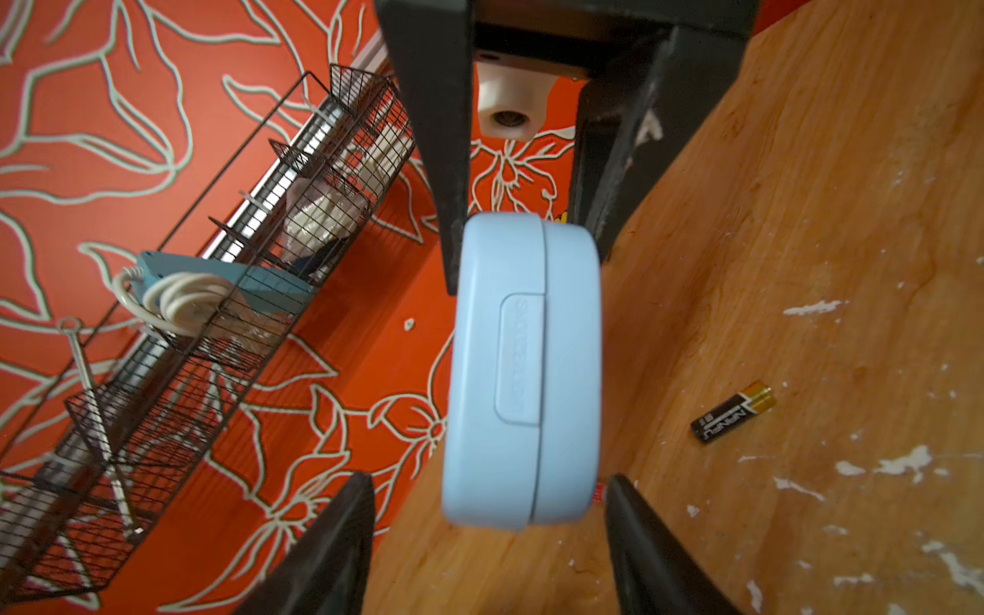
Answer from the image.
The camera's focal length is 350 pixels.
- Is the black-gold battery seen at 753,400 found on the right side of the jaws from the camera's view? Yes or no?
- yes
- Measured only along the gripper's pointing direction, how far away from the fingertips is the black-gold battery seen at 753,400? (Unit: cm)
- Something like 9.0 centimeters.
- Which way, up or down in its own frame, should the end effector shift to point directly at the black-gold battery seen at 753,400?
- Move the gripper down.
